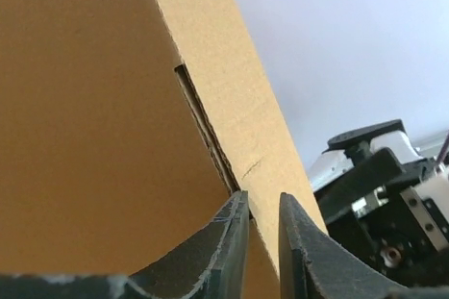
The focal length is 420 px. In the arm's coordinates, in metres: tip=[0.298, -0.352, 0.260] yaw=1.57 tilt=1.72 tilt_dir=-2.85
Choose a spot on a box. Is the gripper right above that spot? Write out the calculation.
Box: pixel (64, 113)
Spot straight below the gripper: (164, 235)
Gap right in the image ≈ -0.053 m
Gap up in the image ≈ 0.023 m
Image right, in the arm's axes = (cos(yaw), sin(yaw)) = (cos(1.57), sin(1.57)) = (0.001, 1.000)
Image up, in the arm's axes = (-sin(yaw), cos(yaw)) = (-1.000, 0.001)
Move = gap right * image right + gap up * image up = -0.053 * (0.001, 1.000) + 0.023 * (-1.000, 0.001) = (-0.023, -0.053) m
Target = tip + move = (0.298, -0.352) + (-0.023, -0.053) = (0.275, -0.405) m
Length of the move = sqrt((-0.023)^2 + (-0.053)^2) = 0.058 m
Lined up (within 0.02 m)? 0.058 >= 0.02, so no
